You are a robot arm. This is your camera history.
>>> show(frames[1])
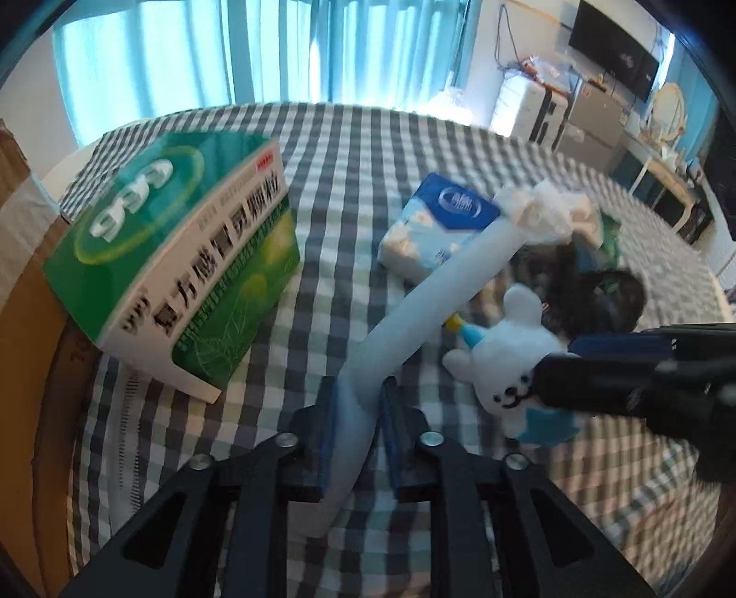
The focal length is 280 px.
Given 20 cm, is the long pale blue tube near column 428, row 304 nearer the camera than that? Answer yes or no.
Yes
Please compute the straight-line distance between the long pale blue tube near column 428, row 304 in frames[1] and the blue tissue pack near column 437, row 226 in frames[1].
4.7 cm
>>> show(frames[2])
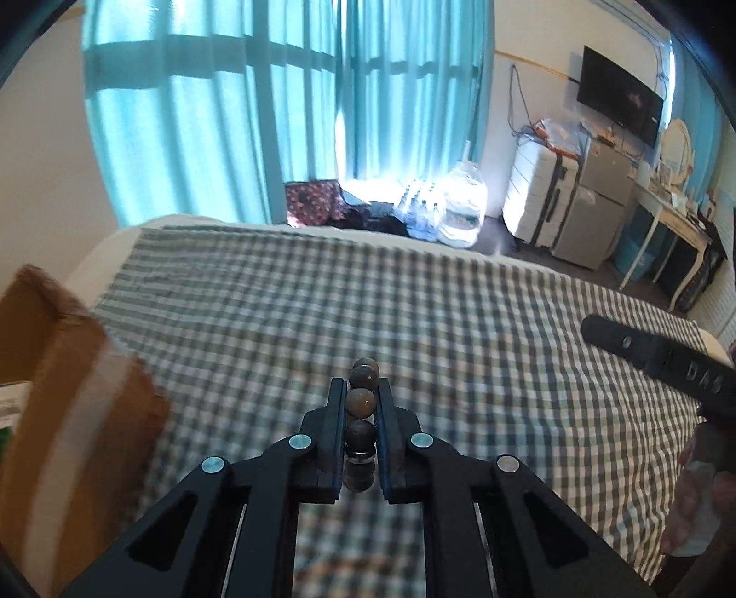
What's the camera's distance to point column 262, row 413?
20.8 cm
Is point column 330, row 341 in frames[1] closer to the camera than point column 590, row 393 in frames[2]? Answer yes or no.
Yes
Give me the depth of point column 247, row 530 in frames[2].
4.3 cm
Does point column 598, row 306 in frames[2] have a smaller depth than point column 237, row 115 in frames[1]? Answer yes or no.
No
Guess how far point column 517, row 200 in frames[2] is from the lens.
132.2 cm
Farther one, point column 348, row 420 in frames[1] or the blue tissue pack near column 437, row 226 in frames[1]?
The blue tissue pack near column 437, row 226 in frames[1]
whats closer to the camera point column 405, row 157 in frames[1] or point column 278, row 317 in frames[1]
Point column 278, row 317 in frames[1]
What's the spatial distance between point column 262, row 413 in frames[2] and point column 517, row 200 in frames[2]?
163.1 cm
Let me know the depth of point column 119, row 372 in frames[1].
10.4 cm
